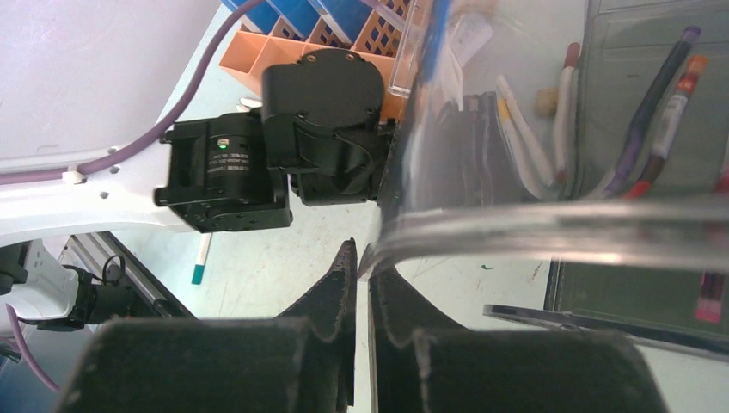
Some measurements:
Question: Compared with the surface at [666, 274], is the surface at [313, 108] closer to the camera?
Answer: Yes.

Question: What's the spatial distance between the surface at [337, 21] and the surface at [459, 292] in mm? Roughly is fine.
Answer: 345 millimetres.

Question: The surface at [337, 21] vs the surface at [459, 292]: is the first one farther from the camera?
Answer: Yes.

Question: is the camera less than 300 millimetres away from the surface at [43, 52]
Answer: No.

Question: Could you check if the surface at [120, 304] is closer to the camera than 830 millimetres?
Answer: Yes.

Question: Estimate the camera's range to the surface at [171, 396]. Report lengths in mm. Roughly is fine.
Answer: 29 millimetres.

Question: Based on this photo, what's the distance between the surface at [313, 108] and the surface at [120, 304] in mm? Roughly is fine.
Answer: 588 millimetres.

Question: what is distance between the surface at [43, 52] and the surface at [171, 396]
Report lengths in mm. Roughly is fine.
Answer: 909 millimetres.

